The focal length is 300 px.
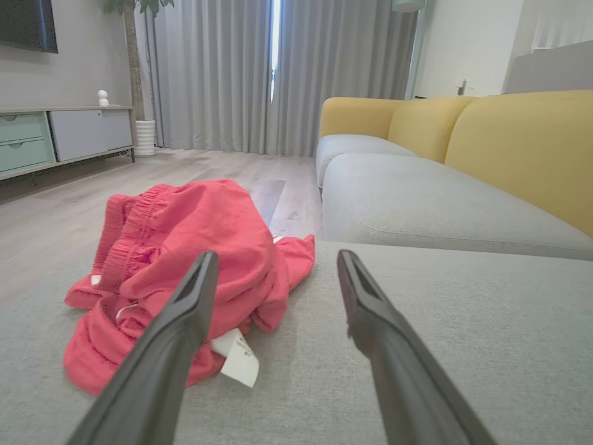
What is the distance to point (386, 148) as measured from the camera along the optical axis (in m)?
1.935

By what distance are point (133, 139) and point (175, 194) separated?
298.3cm

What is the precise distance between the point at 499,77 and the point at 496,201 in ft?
4.418

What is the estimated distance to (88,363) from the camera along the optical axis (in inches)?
7.91

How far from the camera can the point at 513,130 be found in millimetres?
1122

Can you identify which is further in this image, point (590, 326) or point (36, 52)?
point (36, 52)

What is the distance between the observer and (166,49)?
3.446 m

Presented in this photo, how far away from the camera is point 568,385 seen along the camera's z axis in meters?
0.230

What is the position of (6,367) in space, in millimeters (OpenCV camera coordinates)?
(-233, 116, 213)

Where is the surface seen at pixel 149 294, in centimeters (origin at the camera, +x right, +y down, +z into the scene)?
(-10.5, 5.2, 20.7)

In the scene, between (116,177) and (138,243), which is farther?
(116,177)

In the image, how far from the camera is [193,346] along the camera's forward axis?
0.248ft

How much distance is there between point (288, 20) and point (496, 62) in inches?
92.31

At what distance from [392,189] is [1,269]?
1360mm

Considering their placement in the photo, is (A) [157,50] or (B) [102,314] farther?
(A) [157,50]

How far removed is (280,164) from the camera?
3.160 meters

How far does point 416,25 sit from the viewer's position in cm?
332.7

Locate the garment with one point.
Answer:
(177, 272)
